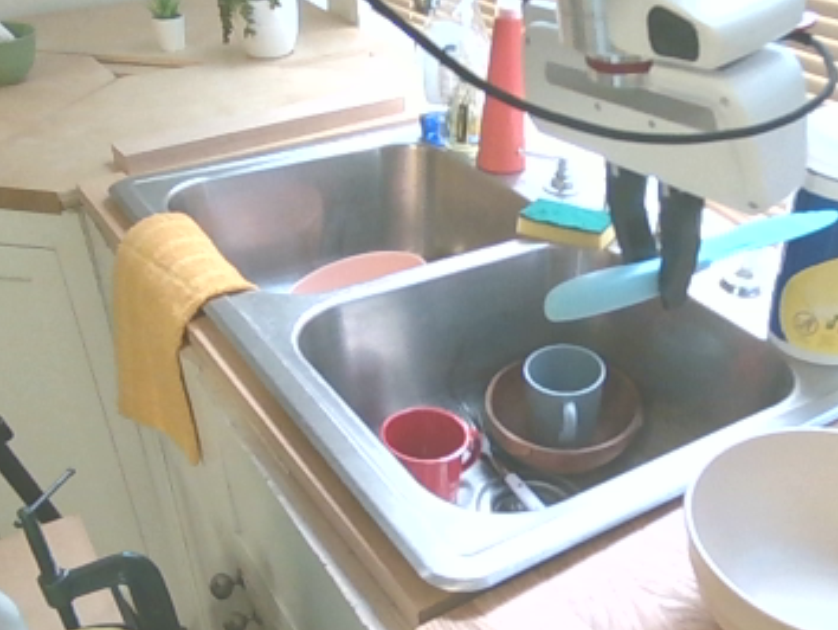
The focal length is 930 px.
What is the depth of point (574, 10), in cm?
46.7
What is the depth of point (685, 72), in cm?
44.6
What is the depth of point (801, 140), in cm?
45.4
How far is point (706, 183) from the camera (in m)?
0.488
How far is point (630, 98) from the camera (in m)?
0.505
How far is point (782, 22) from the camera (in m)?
0.427
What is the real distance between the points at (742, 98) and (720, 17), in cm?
3.7
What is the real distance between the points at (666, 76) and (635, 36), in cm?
2.9
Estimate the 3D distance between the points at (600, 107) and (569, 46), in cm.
3.8
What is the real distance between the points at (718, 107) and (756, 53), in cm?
3.1
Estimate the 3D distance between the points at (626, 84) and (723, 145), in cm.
7.6
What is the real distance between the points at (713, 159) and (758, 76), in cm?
5.2
